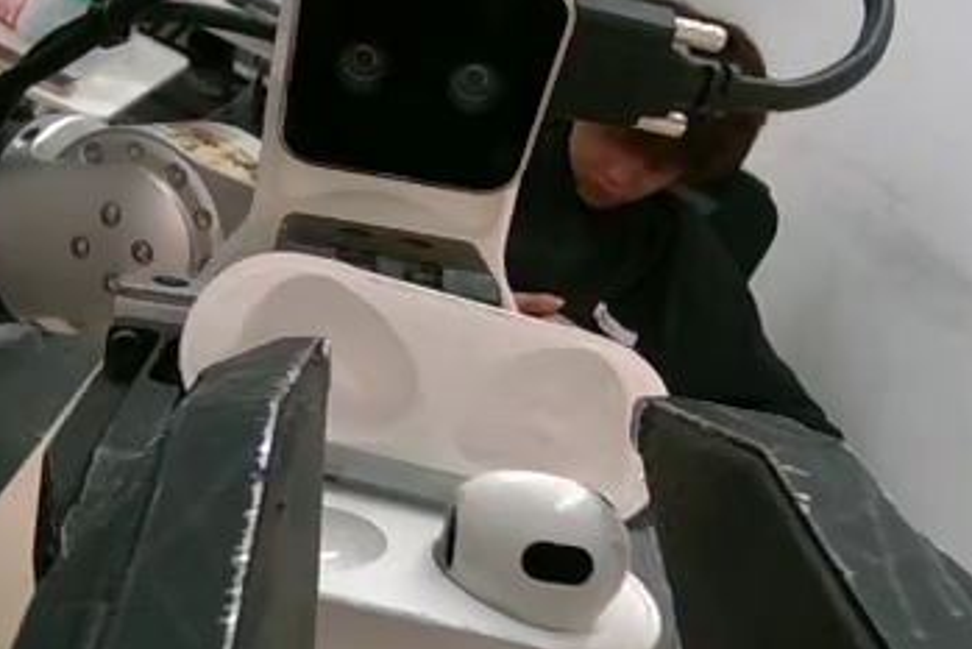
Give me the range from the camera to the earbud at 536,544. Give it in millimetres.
110mm

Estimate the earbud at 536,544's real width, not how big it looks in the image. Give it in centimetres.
1.8cm

